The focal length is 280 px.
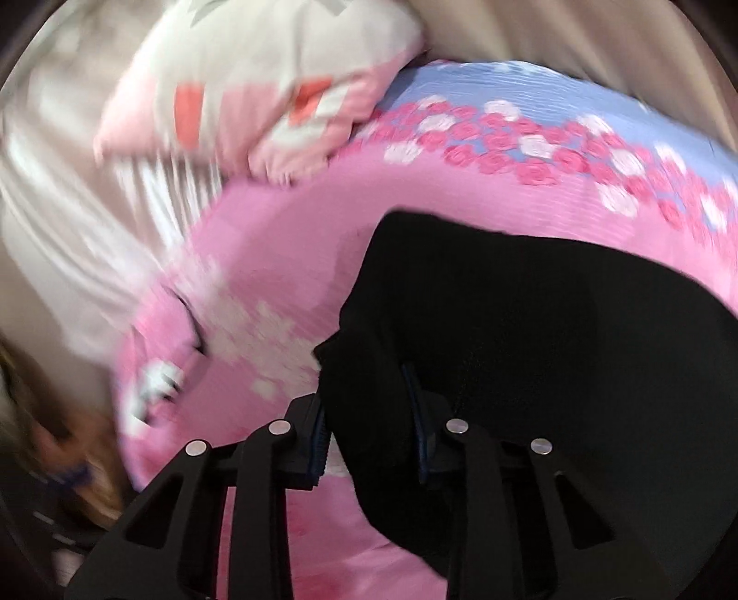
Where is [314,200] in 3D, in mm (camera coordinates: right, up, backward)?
(-53, 103, -281)

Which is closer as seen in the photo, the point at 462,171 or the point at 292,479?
the point at 292,479

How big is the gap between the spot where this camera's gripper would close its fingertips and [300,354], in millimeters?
86

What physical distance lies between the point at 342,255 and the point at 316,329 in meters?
0.064

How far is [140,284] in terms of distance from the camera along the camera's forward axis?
1.206 ft

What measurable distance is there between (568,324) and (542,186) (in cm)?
13.6

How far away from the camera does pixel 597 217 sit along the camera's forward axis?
152 mm

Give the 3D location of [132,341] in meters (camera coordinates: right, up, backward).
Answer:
(-0.391, -0.070, -0.350)

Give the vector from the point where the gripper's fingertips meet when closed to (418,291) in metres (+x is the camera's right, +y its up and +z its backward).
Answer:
(0.024, 0.040, -0.003)

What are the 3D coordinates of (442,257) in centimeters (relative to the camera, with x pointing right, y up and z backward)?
(3.8, 2.1, -13.7)

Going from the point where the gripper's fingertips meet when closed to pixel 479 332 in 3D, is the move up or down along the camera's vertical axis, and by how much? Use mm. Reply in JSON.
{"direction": "up", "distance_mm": 22}

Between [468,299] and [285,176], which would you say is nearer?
[468,299]

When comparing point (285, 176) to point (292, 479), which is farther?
point (285, 176)

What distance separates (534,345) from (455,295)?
4.4 centimetres

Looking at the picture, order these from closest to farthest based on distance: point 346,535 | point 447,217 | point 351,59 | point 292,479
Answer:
point 292,479 → point 346,535 → point 447,217 → point 351,59

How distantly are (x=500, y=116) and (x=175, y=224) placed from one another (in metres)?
0.494

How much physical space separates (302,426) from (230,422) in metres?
0.161

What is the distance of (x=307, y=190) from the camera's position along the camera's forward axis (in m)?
0.296

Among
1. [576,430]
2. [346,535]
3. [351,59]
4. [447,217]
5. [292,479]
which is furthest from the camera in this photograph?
[351,59]

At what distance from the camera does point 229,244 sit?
0.317 meters

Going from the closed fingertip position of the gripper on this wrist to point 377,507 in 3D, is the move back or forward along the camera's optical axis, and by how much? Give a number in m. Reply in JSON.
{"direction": "back", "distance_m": 0.031}

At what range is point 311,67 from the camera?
23.5 centimetres

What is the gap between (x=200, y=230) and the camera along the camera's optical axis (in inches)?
15.14

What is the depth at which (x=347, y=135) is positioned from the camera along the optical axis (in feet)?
1.037

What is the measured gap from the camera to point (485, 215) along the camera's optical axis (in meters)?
0.192

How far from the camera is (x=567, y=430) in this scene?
3.66 inches

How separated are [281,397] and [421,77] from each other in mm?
453
